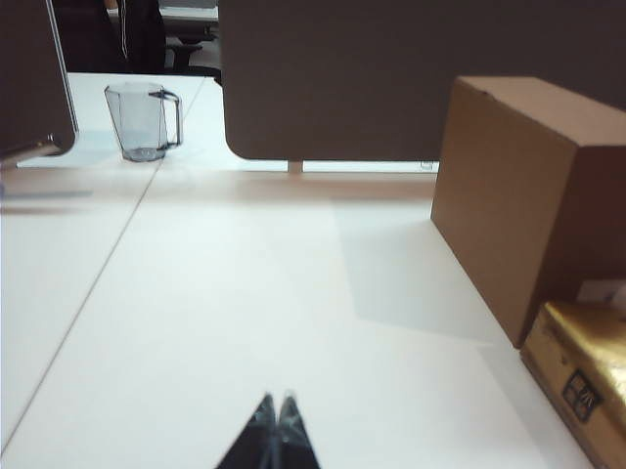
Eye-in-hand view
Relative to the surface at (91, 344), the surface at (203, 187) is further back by 271 millimeters.
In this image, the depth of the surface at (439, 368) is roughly 339 millimeters.
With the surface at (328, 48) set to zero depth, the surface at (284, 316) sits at -198 millimeters.
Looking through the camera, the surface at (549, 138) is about 309 millimeters away.
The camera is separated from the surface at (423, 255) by 485 millimeters.
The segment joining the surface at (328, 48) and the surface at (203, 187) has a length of 249 millimeters.
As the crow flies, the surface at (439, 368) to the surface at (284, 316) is 134 millimeters.
